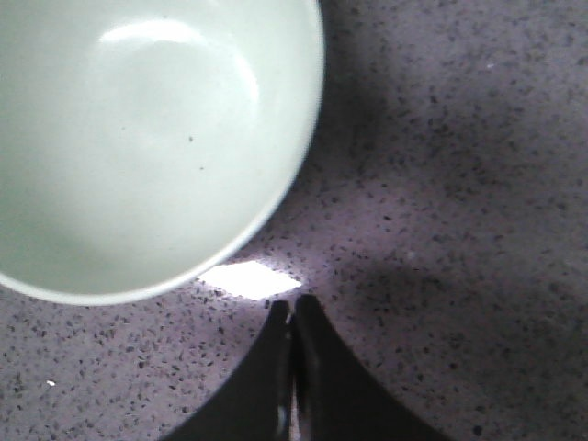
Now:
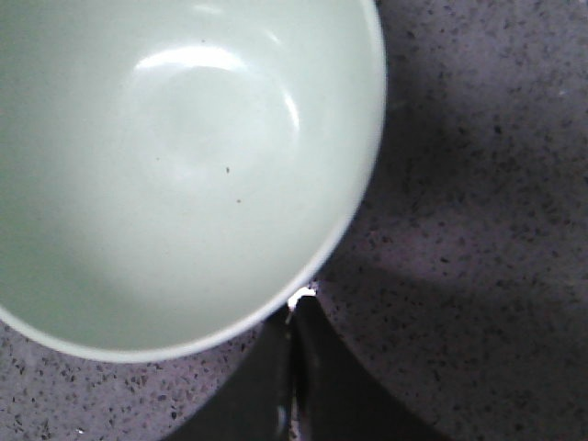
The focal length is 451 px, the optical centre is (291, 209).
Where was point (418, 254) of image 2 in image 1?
[364, 213]
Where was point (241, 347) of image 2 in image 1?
[203, 301]
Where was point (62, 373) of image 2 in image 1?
[33, 329]
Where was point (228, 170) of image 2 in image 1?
[191, 139]
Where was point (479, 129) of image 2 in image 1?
[417, 99]
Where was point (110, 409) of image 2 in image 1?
[80, 361]
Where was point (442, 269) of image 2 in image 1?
[385, 226]
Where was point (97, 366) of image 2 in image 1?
[67, 321]
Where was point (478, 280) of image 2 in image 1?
[416, 235]
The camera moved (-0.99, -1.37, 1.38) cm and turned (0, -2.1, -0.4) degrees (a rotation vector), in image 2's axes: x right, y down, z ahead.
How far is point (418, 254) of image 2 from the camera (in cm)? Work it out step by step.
Match in image 1: (364, 213)
Lens distortion: small
With the camera's turn undone = (364, 213) rotated by (0, 2.1, 0.4) degrees = (381, 214)
Disparity in y = 214 − 254 = -40 px
Pixels from centre = 214 − 209 = 5 px
Depth = (focal length × move down − pixels from centre × move ahead) / disparity = (451 × (-1.37) − 5 × 1.38) / (-40) = (-617.87 − 6.9) / (-40) = -624.77 / (-40) = 15.6 cm
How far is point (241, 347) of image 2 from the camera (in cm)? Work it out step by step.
Match in image 1: (203, 301)
Lens distortion: small
With the camera's turn undone = (203, 301) rotated by (0, 2.1, 0.4) degrees = (219, 300)
Disparity in y = 300 − 347 = -47 px
Pixels from centre = 300 − 209 = 91 px
Depth = (focal length × move down − pixels from centre × move ahead) / disparity = (451 × (-1.37) − 91 × 1.38) / (-47) = (-617.87 − 125.58) / (-47) = -743.45 / (-47) = 15.8 cm
